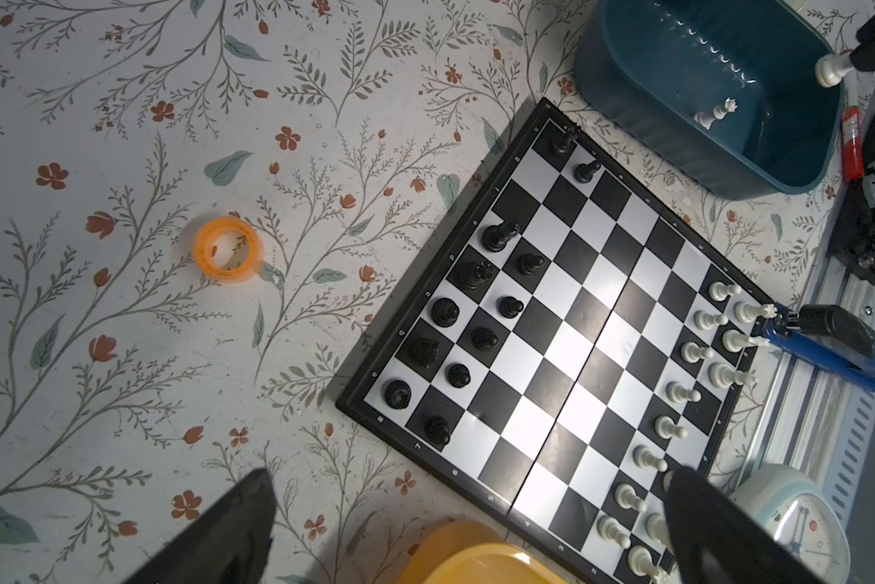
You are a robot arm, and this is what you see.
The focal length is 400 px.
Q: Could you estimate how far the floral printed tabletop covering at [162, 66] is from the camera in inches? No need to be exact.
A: 11 inches
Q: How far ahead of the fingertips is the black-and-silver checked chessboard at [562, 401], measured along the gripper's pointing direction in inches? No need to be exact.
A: 7 inches
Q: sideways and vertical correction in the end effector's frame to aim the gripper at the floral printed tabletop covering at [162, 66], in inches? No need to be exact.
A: left by 8 inches, up by 3 inches
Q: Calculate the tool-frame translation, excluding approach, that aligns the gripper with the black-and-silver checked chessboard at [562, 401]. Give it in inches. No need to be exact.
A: right by 3 inches, down by 6 inches
